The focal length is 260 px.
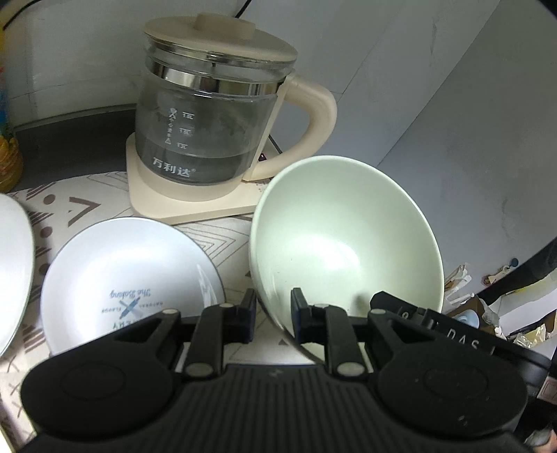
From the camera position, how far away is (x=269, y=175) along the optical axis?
317 millimetres

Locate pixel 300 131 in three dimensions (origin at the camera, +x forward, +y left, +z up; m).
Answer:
(0.554, -0.057, 0.232)

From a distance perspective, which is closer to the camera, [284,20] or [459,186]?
[284,20]

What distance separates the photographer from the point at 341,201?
20.1cm

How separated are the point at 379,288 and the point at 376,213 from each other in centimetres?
6.2

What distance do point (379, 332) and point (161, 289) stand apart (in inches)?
8.49

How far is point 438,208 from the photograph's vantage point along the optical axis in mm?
739

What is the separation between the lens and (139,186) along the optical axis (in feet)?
0.873

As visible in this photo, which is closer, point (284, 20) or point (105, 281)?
point (105, 281)

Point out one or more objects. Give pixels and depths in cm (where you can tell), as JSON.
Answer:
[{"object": "white dish", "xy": [129, 275], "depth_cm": 22.5}, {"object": "pale green bowl", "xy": [345, 240], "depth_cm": 21.4}, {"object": "glass kettle", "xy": [209, 136]}, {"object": "patterned cloth", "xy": [223, 237], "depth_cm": 29.8}]

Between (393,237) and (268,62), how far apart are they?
0.178 metres

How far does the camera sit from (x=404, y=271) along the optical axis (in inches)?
7.53

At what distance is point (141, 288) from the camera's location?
0.741 ft

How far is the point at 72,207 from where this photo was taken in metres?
0.237

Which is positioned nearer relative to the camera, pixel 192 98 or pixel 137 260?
pixel 192 98

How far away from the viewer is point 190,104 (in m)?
0.188

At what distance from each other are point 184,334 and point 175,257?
165mm

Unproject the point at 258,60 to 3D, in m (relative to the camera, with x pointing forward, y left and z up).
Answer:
(0.173, 0.013, 0.138)
